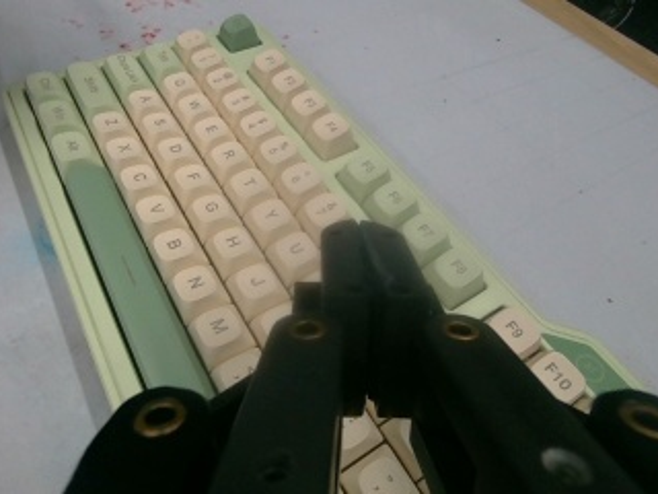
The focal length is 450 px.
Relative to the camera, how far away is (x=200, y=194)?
18.1 cm

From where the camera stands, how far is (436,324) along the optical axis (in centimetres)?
7.5

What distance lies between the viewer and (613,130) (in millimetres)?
297

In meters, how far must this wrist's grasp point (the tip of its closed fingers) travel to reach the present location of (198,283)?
0.07

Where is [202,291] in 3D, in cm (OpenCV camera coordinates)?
(-4.3, 1.5, 15.3)

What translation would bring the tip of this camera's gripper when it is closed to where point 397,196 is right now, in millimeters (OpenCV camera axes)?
(21, -27, 67)

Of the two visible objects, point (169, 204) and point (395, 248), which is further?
point (169, 204)

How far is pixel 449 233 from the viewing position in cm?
17.5

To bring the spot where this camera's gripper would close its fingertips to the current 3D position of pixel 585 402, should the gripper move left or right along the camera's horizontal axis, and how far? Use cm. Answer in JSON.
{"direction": "right", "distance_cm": 7.6}

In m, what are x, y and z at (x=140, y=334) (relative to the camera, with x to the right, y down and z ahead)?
(-0.061, 0.028, 0.143)

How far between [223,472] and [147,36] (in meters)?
0.31

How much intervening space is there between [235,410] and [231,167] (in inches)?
5.44

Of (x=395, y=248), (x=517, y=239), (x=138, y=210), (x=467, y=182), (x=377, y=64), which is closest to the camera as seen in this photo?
(x=395, y=248)

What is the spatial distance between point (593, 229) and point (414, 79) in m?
0.15

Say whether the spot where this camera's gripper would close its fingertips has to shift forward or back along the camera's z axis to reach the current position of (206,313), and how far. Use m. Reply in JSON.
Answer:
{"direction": "forward", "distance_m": 0.036}

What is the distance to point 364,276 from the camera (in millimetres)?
84

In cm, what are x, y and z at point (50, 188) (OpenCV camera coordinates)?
(-11.5, -2.4, 18.1)

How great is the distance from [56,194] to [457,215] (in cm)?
18.6

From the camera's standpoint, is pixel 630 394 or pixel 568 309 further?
pixel 568 309

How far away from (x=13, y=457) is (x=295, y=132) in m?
0.16

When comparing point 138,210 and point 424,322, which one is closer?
point 424,322

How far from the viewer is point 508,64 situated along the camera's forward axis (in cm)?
33.0

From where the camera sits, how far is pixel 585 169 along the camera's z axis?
269mm

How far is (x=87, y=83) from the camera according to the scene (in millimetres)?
210

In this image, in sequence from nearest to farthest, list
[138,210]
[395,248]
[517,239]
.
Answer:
[395,248], [138,210], [517,239]

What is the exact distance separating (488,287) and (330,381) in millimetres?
123

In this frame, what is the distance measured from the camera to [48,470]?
140 mm
